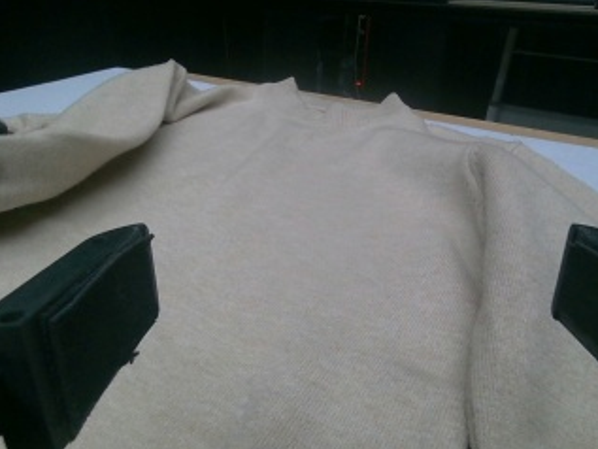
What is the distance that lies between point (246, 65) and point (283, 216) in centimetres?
136.8

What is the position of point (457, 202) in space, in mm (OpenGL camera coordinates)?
(100, 14, -253)

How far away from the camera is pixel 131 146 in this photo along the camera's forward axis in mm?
304

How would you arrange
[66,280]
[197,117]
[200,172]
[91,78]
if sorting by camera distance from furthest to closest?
[91,78] → [197,117] → [200,172] → [66,280]

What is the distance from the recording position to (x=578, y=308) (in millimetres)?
79

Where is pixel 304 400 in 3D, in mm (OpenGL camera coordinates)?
(2, -65, -151)

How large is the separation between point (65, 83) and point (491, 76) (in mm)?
1461

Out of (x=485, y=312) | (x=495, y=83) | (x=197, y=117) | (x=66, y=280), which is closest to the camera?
(x=66, y=280)

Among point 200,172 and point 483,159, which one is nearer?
point 483,159

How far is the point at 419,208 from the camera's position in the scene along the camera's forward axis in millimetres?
265

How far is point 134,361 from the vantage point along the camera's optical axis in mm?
169

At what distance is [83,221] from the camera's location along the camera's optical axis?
0.848ft

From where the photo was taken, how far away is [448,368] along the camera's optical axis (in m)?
0.158

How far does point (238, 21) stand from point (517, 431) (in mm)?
1502

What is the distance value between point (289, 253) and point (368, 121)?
0.225 meters

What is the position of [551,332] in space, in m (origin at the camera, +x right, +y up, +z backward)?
(0.100, -0.043, -0.156)

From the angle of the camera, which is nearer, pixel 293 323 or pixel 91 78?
pixel 293 323

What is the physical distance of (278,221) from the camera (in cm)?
25.9

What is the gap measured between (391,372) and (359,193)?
0.153m

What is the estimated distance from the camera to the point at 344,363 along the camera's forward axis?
0.541ft

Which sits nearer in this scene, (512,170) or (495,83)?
(512,170)

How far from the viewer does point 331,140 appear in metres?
0.376

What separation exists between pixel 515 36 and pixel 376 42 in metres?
0.590
